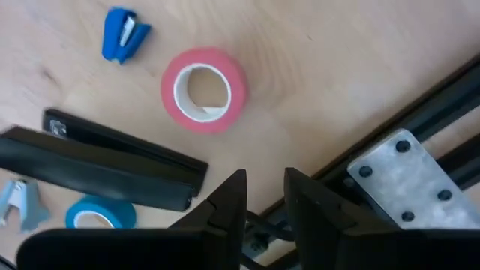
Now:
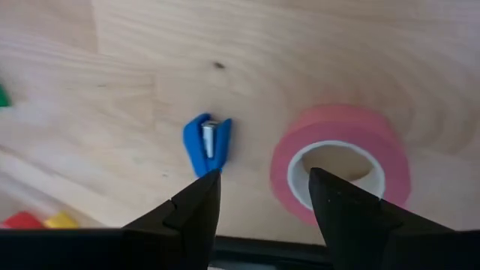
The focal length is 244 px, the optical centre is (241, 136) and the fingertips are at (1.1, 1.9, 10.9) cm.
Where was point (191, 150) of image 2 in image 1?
[107, 31]
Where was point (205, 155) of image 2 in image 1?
[118, 41]
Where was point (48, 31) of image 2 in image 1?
out of view
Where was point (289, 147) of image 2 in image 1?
[182, 60]
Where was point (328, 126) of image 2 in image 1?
[212, 55]
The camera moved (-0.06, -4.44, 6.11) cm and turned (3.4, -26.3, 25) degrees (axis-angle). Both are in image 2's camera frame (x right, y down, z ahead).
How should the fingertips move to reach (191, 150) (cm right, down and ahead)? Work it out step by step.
In image 1: (107, 31)
Lens distortion: small
Corrected for the turn = (107, 31) rotated by (-3.4, 26.3, -25) degrees = (206, 95)
Shift in y = 95 - 150 = -55 px
Pixels from centre = 95 - 136 = -41 px
Depth = (focal length * move down - pixels from centre * move ahead) / shift = (244 * (-4.44) - (-41) * 6.11) / (-55) = (-1083.36 - (-250.51)) / (-55) = -832.85 / (-55) = 15.1 cm
Right of the camera = (x - centre x) * depth / focal length = (191 - 241) * 15.1 / 244 = -3.1 cm
Down from the camera = (y - centre y) * depth / focal length = (150 - 136) * 15.1 / 244 = 0.9 cm
From the fingertips = (right, down, depth) - fingertips = (-3.1, 0.9, 15.1) - (1.1, 1.9, 10.9) = (-4.2, -1.0, 4.2) cm
Would the fingertips close on that exact spot? no
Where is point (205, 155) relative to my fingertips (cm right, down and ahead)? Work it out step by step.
In image 1: (118, 41)
Lens distortion: small
Corrected for the turn = (118, 41) rotated by (-3.4, 26.3, -25) degrees = (216, 98)
Shift in y = 98 - 155 = -57 px
Pixels from centre = 98 - 136 = -38 px
Depth = (focal length * move down - pixels from centre * move ahead) / shift = (244 * (-4.44) - (-38) * 6.11) / (-57) = (-1083.36 - (-232.18)) / (-57) = -851.18 / (-57) = 14.9 cm
Right of the camera = (x - centre x) * depth / focal length = (205 - 241) * 14.9 / 244 = -2.2 cm
Down from the camera = (y - centre y) * depth / focal length = (155 - 136) * 14.9 / 244 = 1.2 cm
From the fingertips = (right, down, depth) - fingertips = (-2.2, 1.2, 14.9) - (1.1, 1.9, 10.9) = (-3.3, -0.7, 4.0) cm
Would the fingertips close on that exact spot? no
